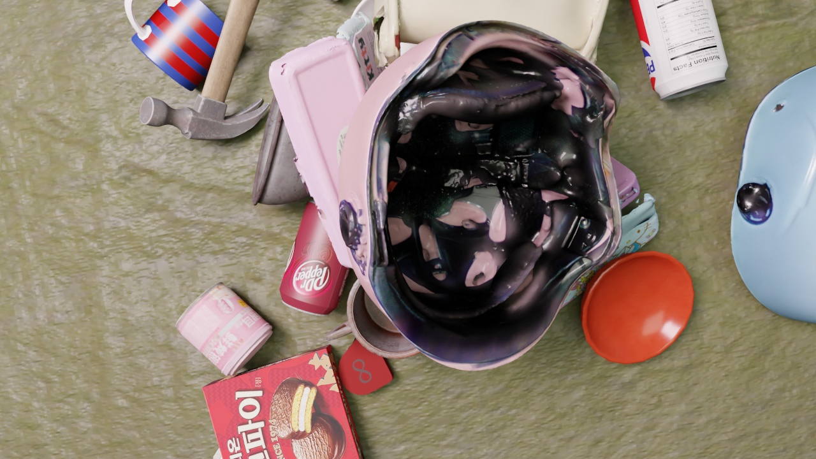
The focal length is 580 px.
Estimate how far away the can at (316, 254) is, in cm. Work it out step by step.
Edges: (315, 205), (284, 303)
True size ≈ 10.7 cm
Apparent size = √((315 - 284)² + (303 - 205)²) = 103 px
Distance from the camera = focal length · true size / apparent size = 580 · 10.7 / 103 = 60.3 cm
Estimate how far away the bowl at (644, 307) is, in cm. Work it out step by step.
Edges: (581, 307), (693, 307)
True size ≈ 11.5 cm
Apparent size = 693 - 581 = 112 px
Distance from the camera = focal length · true size / apparent size = 580 · 11.5 / 112 = 59.6 cm
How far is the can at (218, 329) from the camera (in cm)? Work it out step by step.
Edges: (192, 301), (252, 357)
True size ≈ 8.5 cm
Apparent size = √((252 - 192)² + (357 - 301)²) = 82 px
Distance from the camera = focal length · true size / apparent size = 580 · 8.5 / 82 = 60.1 cm
